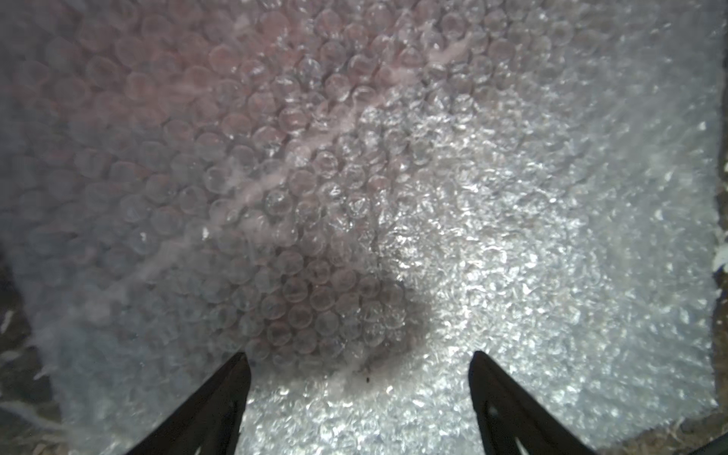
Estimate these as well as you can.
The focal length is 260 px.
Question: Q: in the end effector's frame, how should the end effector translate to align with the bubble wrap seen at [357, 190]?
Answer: left by 0.0 cm, then up by 5.2 cm

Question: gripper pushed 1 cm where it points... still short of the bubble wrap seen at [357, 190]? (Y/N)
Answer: Y

